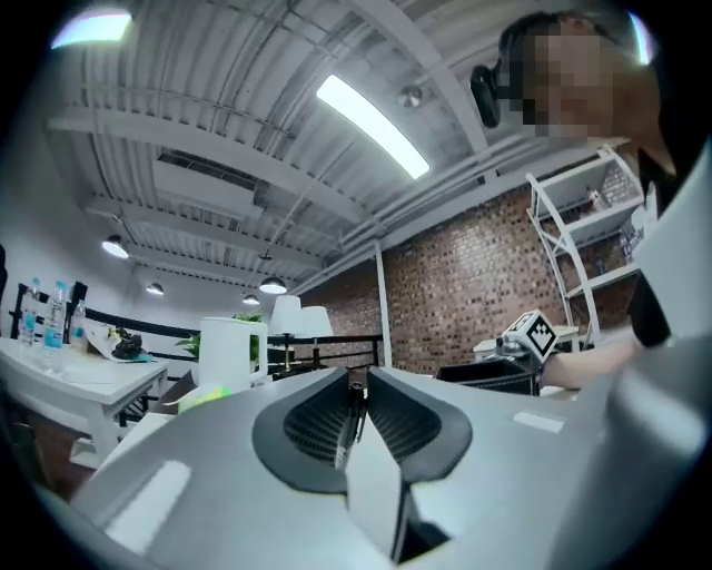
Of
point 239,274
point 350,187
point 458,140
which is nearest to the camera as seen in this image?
point 458,140

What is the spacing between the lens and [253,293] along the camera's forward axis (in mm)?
5017

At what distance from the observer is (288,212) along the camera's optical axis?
2674mm

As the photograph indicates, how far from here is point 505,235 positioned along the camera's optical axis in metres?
1.55

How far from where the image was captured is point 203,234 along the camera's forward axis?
2.53m

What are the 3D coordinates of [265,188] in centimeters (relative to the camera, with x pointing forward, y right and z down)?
(214.8, -135.8, -144.0)

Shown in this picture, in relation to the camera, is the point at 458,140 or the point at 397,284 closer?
the point at 458,140

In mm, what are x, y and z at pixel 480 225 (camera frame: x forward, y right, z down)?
(1798, 1588, -754)

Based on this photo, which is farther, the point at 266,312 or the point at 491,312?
the point at 266,312

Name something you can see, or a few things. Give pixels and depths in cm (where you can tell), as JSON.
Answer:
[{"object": "holder", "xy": [490, 380], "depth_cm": 10.2}, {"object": "thin dark pen", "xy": [354, 406]}]

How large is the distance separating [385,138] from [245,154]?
1.62 meters

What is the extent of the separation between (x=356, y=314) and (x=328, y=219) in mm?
1861

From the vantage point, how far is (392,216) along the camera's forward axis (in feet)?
8.12

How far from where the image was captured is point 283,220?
2.61 metres

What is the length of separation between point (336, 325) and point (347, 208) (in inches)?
93.80

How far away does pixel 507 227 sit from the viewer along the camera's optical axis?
1539mm

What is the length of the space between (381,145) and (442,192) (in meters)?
1.16

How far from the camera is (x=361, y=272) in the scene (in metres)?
3.35
